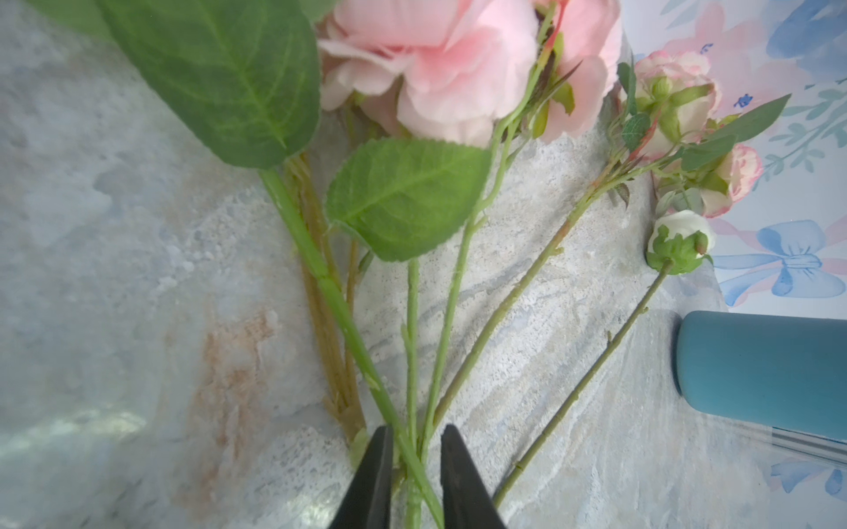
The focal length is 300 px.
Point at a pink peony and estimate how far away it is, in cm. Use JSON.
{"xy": [742, 168], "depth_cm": 25.1}
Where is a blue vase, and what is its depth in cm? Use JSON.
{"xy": [760, 368], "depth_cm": 25.5}
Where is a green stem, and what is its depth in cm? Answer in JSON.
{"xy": [639, 311], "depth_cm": 24.9}
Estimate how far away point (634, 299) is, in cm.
26.3
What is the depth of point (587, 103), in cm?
13.6
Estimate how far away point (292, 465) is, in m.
0.100
